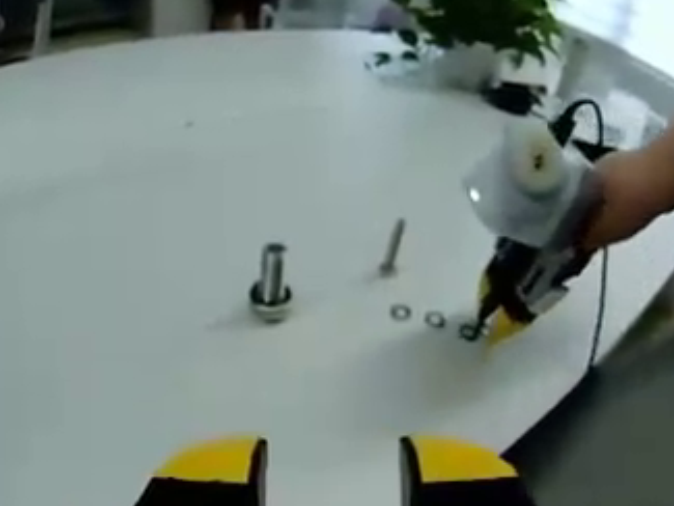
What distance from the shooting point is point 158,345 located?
12.43 inches

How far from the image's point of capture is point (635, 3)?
1759 mm

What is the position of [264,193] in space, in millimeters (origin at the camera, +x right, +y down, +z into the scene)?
(-83, -67, 494)

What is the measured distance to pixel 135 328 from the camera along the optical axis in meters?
0.323

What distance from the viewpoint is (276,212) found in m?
0.470

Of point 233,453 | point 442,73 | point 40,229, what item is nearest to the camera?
point 233,453

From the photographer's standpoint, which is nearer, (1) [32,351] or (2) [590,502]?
(2) [590,502]

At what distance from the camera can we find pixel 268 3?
2.395 metres

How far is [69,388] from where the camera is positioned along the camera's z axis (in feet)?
0.880

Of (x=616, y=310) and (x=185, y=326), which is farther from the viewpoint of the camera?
(x=616, y=310)

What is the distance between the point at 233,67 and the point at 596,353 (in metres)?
0.833

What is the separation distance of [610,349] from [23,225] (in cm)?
63.6

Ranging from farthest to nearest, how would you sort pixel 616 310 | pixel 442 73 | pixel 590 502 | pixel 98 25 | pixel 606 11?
pixel 98 25 > pixel 606 11 > pixel 442 73 > pixel 616 310 > pixel 590 502

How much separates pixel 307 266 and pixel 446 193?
0.245 m

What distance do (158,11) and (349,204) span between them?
2.635 meters

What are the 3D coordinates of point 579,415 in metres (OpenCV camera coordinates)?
(0.206, 0.139, 0.315)

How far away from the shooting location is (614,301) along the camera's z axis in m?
0.445

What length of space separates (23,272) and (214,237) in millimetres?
197

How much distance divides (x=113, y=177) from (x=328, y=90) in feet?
1.549

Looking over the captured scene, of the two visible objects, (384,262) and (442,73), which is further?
(442,73)

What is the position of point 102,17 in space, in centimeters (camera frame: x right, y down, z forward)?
(-249.8, -251.0, 372.3)

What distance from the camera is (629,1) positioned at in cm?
178.1

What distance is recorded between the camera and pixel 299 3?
2.286 m
